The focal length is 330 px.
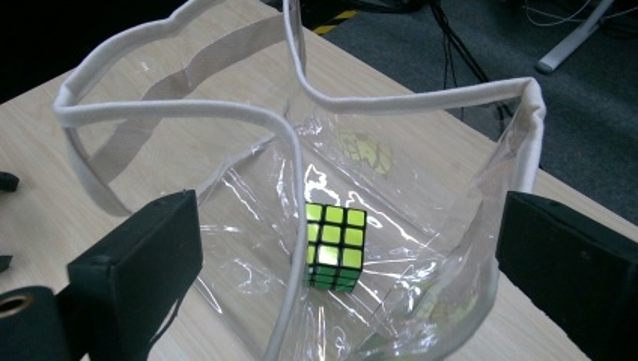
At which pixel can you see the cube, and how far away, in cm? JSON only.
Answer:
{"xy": [336, 245], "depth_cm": 26.3}

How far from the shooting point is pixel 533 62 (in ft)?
4.696

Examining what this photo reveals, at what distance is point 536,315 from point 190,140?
15.80 inches

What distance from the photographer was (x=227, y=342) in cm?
28.0

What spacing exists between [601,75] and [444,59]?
657 millimetres

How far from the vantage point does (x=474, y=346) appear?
11.02 inches

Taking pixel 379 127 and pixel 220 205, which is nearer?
pixel 220 205

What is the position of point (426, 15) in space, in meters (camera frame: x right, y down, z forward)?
(0.532, -0.809, 1.600)

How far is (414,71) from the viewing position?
1397 millimetres

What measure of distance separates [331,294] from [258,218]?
0.348 ft

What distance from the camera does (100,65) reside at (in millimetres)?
161

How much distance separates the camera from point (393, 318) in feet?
0.952

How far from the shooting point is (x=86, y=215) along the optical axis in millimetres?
340

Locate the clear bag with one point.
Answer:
[420,187]

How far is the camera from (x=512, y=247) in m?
0.088

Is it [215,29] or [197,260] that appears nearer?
[197,260]

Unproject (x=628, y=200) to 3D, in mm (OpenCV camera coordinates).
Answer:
(1027, 69, 1077)

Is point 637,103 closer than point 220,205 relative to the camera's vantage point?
No
